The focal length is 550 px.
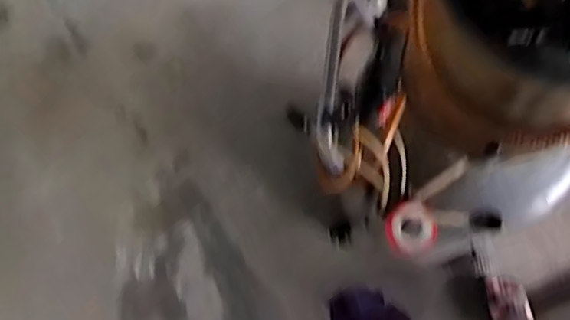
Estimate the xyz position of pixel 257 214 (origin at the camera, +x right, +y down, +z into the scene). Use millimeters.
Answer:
(-84, 165, 1660)

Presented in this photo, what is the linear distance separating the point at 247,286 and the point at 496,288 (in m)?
0.67

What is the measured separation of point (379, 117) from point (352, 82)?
9.9cm

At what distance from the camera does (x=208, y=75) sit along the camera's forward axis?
1865mm

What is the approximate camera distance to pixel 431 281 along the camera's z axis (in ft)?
4.67

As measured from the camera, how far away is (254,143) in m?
1.85

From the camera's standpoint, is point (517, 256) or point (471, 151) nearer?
point (471, 151)

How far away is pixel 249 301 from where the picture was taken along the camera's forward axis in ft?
5.18

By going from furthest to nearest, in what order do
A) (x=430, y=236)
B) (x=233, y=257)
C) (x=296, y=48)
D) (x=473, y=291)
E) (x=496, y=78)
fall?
1. (x=296, y=48)
2. (x=233, y=257)
3. (x=473, y=291)
4. (x=430, y=236)
5. (x=496, y=78)

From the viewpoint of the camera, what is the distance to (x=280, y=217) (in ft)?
5.33

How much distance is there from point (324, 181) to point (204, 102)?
1.03 meters

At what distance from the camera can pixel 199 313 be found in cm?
153.1

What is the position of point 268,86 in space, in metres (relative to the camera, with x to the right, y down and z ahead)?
(-0.058, -0.257, 1.934)

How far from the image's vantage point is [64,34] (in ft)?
5.82

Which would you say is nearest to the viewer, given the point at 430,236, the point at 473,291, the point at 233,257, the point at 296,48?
the point at 430,236

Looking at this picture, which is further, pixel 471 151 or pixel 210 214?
pixel 210 214

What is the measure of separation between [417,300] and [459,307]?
11.5cm

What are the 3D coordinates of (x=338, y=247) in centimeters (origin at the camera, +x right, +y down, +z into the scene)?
(14.3, 23.5, 147.3)

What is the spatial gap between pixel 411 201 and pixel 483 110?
0.21m

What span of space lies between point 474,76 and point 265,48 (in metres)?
1.42

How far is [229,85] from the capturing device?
73.54 inches

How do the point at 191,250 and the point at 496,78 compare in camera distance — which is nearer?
the point at 496,78

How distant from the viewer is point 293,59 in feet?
6.50
